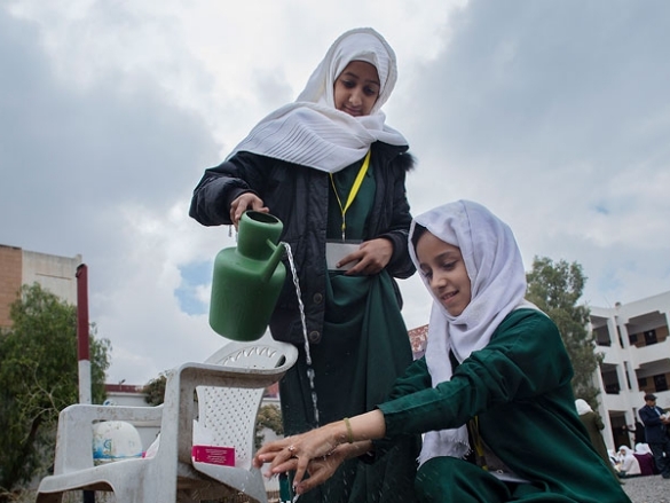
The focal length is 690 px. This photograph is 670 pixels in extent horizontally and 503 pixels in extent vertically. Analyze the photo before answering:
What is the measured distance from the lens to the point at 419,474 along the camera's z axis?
64.5 inches

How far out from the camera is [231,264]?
2.05 m

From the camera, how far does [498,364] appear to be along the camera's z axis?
5.24 feet

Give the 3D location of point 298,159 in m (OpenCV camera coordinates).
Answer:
(-0.13, -0.31, 2.36)

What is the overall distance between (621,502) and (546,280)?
79.9 feet

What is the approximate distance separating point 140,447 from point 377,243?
2565mm

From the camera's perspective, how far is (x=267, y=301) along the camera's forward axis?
2078 millimetres

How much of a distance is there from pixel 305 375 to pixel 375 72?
1124 mm

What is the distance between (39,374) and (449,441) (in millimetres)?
19045

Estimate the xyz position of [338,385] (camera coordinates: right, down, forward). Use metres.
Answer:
(0.01, 0.44, 2.25)

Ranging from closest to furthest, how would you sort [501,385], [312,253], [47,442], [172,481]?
[501,385] → [172,481] → [312,253] → [47,442]

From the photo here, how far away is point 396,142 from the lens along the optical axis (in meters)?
2.55

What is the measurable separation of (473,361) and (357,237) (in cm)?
86

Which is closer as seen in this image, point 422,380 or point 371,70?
point 422,380

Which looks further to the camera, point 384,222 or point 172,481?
point 384,222

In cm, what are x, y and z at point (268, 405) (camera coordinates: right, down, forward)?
(-230, 532, 2386)

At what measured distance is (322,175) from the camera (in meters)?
2.38

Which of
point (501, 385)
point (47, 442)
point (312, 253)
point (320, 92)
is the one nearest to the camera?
point (501, 385)

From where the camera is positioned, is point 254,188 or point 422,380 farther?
point 254,188

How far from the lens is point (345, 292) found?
89.8 inches

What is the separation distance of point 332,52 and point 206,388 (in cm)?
135

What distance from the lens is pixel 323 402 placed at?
2248 mm

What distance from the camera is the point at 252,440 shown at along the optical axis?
2.43 meters
